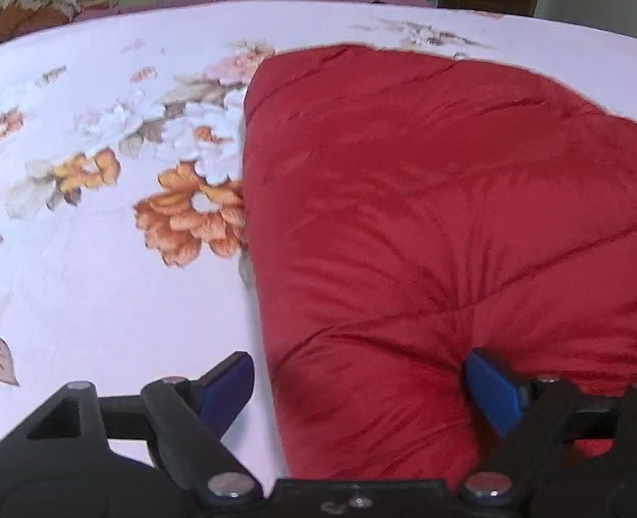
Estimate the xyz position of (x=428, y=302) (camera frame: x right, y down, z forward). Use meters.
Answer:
(0.038, 0.015, 0.147)

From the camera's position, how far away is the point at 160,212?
262 mm

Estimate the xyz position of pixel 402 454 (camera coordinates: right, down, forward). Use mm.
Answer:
(24, 59, 120)

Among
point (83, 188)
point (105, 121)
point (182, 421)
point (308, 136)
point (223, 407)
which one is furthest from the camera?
point (105, 121)

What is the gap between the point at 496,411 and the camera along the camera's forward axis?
108mm

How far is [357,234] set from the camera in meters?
0.16

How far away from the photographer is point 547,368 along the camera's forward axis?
0.14 meters

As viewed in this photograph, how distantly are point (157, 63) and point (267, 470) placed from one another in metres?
0.45

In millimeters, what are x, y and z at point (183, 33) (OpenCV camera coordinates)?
(-187, -297, 509)

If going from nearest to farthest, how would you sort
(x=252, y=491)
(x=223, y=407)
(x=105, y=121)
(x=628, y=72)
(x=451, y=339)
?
1. (x=252, y=491)
2. (x=223, y=407)
3. (x=451, y=339)
4. (x=105, y=121)
5. (x=628, y=72)

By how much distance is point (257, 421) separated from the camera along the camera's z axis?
0.571 feet

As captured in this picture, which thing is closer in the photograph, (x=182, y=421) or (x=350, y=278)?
(x=182, y=421)

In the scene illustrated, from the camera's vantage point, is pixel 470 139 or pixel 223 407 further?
pixel 470 139

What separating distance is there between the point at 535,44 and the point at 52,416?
2.330 feet

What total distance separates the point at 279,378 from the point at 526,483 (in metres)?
0.10

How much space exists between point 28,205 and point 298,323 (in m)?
0.24

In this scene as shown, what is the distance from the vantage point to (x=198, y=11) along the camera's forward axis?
1.884 feet

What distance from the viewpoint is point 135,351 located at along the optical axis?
19.4cm

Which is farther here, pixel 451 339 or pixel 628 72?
pixel 628 72

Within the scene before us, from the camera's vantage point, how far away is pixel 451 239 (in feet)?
0.51

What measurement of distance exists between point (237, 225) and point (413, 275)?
0.447 feet

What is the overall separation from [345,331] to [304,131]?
4.23 inches

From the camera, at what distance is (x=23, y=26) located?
1.28m
